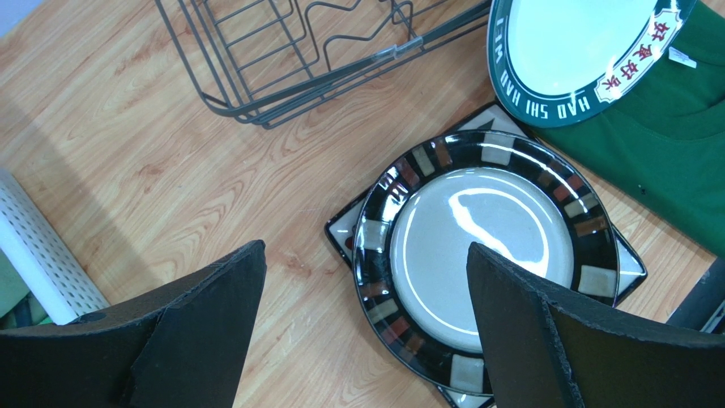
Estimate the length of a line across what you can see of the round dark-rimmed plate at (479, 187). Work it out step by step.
True size ≈ 22.2 cm
Edges: (373, 327), (581, 176)
Size in pixels = √((581 − 373)² + (327 − 176)²) = 257 px
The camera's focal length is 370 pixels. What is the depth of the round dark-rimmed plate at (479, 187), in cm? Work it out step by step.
Depth = focal length × true size / size in pixels = 370 × 22.2 / 257 = 32.0 cm
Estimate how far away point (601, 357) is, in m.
0.064
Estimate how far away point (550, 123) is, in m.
0.331
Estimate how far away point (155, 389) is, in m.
0.072
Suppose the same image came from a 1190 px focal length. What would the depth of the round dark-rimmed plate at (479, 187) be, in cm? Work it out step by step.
Depth = focal length × true size / size in pixels = 1190 × 22.2 / 257 = 102.8 cm
